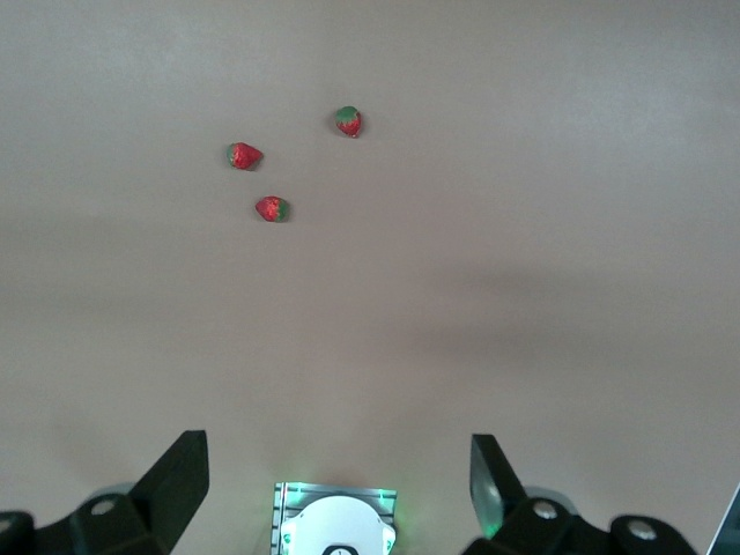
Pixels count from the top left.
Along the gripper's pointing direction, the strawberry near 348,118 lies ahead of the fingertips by 0.395 meters.
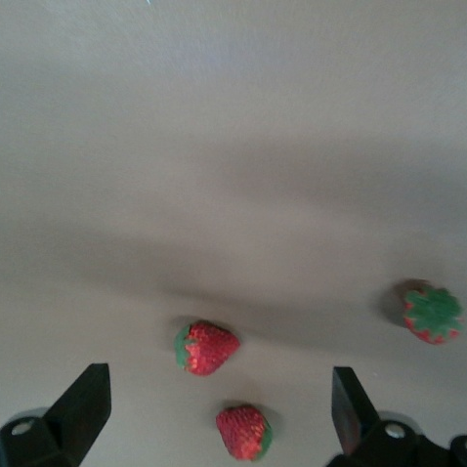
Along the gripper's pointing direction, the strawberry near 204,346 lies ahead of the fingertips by 0.062 meters.
